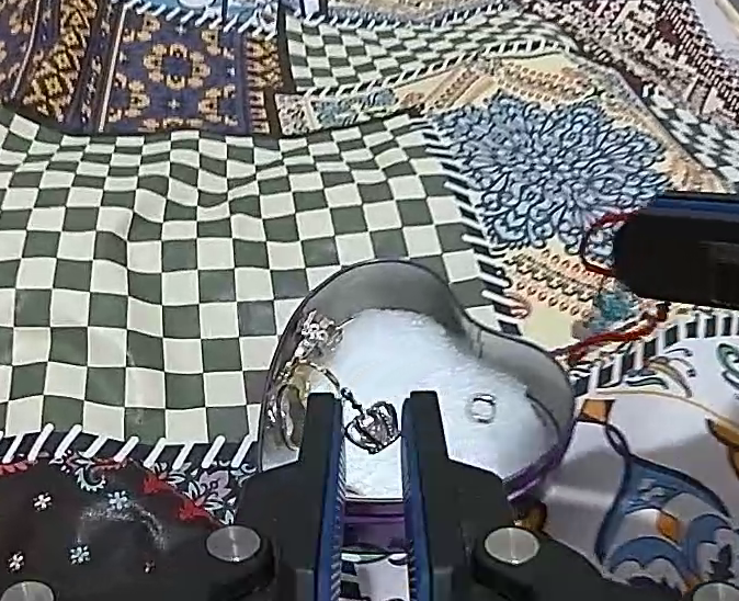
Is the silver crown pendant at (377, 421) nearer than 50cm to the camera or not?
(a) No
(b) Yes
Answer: b
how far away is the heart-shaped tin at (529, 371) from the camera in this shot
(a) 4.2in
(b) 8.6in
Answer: b
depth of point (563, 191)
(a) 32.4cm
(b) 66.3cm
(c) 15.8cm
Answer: a
